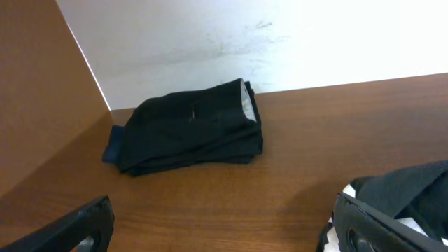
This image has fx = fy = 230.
(1) The fabric near [407, 192] left of the gripper?
[1] Yes
[2] No
Solution: 2
(2) What is the fingertip distance to the black garment near [189, 128]?
[1] 47.5 cm
[2] 31.5 cm
Solution: 2
(3) If the hand keeps moving straight where it points, how far until the fingertips are level with the fabric near [407, 192]?
[1] 8.9 cm
[2] 17.6 cm
Solution: 1
